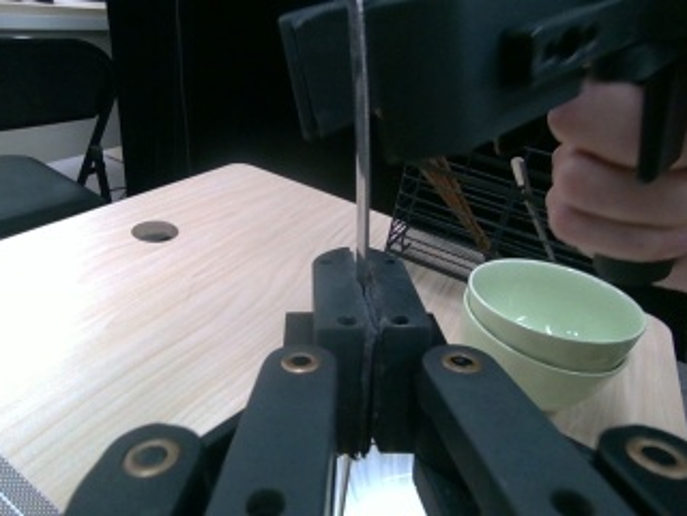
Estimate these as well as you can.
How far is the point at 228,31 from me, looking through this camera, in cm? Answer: The depth is 129.9 centimetres.
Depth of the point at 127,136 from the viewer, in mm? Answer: The depth is 1421 millimetres.
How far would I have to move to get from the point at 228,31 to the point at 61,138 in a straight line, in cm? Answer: Estimated: 71.4 centimetres.
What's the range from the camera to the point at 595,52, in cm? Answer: The camera is 9.6 centimetres from the point at 595,52.
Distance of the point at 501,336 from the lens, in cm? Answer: The camera is 33.0 centimetres from the point at 501,336.
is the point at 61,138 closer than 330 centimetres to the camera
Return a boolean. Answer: true
